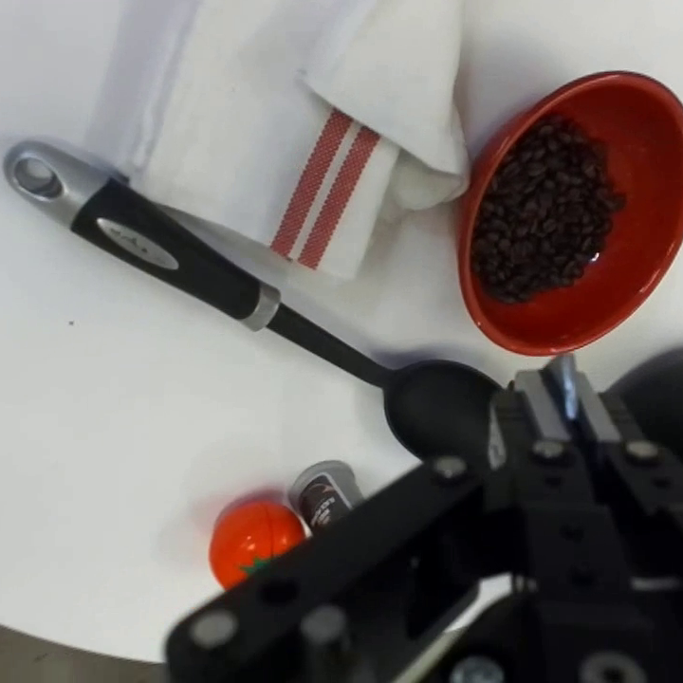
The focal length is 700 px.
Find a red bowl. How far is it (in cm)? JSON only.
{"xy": [654, 190], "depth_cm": 41.9}
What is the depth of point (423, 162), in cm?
32.8
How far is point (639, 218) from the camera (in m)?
0.432
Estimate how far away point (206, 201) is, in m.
0.322
